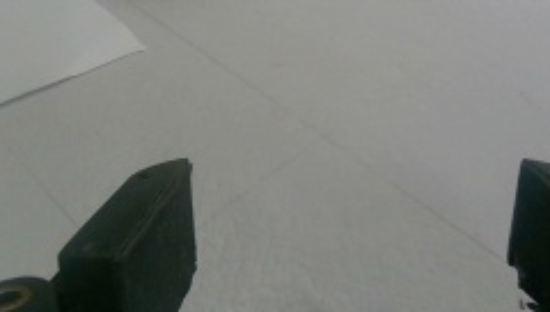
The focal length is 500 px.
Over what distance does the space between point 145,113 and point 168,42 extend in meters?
0.05

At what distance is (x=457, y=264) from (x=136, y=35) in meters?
0.18

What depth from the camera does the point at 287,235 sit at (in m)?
0.17

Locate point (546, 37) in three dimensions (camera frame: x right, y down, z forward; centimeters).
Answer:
(14.0, -6.1, 24.8)

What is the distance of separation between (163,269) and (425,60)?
18.7cm

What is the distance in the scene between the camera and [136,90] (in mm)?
217

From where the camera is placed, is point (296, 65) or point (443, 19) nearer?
point (296, 65)

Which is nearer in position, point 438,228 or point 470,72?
point 438,228

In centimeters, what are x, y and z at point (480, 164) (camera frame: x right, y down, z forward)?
(8.0, 0.3, 18.9)

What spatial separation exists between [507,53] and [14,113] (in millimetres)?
223

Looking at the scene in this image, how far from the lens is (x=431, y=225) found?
16.9 cm

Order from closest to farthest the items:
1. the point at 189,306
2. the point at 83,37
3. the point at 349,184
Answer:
the point at 189,306 → the point at 349,184 → the point at 83,37

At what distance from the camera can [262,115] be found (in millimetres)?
206

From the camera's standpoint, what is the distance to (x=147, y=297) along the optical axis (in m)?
0.08

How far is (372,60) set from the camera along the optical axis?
0.766 feet

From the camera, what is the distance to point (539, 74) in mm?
227

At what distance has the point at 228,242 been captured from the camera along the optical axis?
16.5 centimetres

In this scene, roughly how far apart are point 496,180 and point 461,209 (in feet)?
0.07

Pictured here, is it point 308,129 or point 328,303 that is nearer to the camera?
point 328,303

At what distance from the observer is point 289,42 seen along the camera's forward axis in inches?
9.53

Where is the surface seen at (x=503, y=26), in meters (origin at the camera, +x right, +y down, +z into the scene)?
(0.120, -0.068, 0.255)

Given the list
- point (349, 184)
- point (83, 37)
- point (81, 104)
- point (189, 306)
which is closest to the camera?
point (189, 306)
